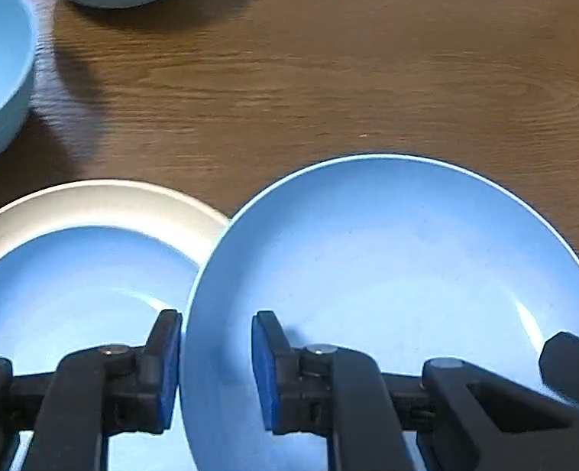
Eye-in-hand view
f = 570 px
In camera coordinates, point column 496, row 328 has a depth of 18.7 cm.
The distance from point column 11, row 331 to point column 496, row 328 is 21.8 cm.
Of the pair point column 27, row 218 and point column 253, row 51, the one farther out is point column 253, row 51.
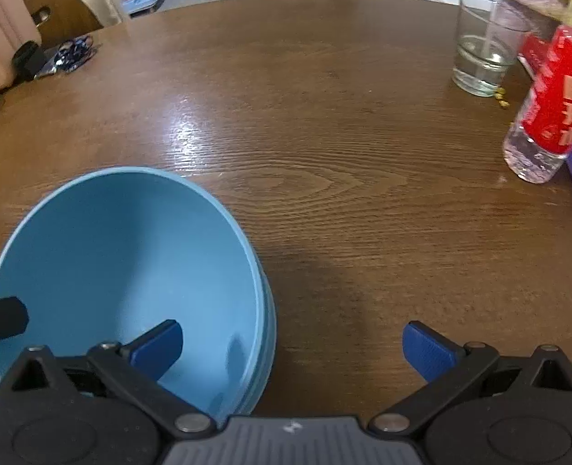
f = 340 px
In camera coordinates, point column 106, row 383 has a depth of 7.0 cm.
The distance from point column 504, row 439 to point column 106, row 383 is 8.9 cm.
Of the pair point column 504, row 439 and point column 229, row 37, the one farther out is point column 229, row 37.
